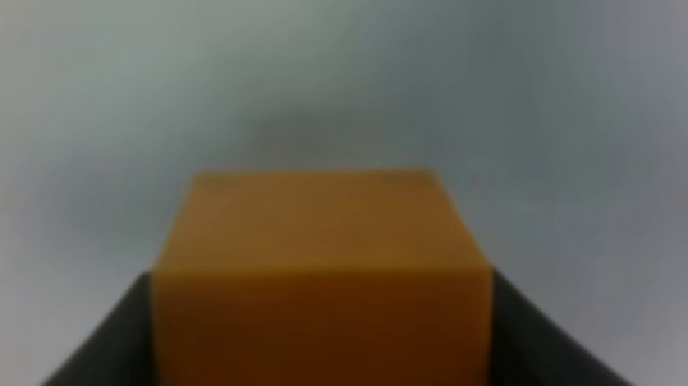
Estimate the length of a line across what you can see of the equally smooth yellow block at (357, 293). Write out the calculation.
Real size ≈ 4.1 cm
Endpoints: (152, 293), (491, 293)
Size in the image = 491 − 152 = 339 px
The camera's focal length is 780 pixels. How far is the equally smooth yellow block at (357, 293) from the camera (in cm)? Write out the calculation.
Distance = focal length × real size ÷ size in the image = 780 × 4.1 ÷ 339 = 9.4 cm
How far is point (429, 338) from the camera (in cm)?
9.4
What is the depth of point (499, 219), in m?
0.177
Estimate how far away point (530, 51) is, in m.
0.160
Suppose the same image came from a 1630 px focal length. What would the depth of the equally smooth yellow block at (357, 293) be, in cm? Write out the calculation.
Distance = focal length × real size ÷ size in the image = 1630 × 4.1 ÷ 339 = 19.7 cm
